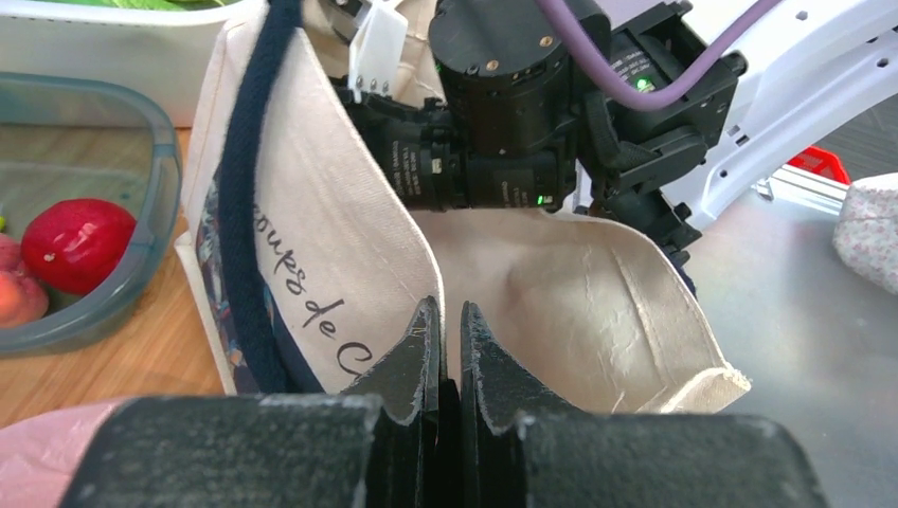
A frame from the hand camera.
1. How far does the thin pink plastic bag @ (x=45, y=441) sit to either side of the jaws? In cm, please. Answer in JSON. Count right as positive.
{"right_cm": -26.0}
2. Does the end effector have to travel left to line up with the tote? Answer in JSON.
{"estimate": true}
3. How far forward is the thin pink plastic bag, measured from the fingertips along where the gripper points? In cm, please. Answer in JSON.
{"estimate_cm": 0.8}
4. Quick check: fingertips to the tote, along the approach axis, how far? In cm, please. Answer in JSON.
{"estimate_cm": 3.3}
